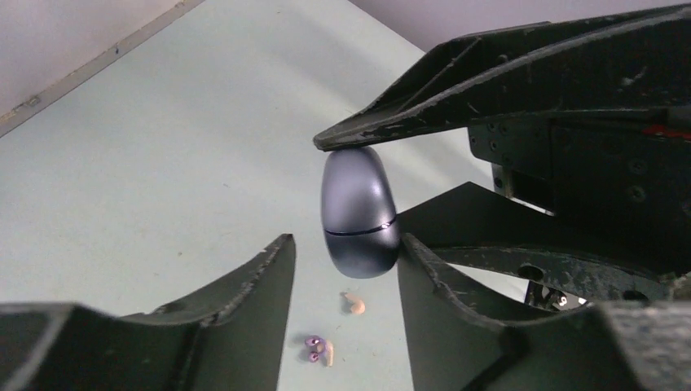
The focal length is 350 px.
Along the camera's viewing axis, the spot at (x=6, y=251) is 0.37 m out.
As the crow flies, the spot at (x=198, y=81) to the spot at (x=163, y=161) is 0.14 m.
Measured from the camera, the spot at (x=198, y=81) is 0.52 m away.
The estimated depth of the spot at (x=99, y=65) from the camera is 0.49 m.
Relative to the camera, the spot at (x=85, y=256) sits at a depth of 0.39 m.
